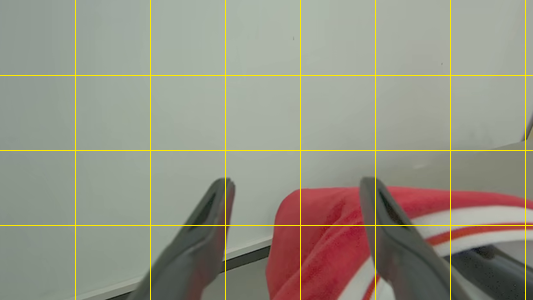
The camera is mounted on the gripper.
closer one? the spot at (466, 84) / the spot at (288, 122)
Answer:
The spot at (288, 122) is closer.
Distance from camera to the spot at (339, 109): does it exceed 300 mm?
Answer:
Yes
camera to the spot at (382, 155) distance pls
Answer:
It's about 964 mm away.
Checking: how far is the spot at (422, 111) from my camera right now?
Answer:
It's roughly 966 mm from the lens.
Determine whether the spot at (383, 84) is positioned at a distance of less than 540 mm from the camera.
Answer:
No
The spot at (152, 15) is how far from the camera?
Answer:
The depth is 545 mm.
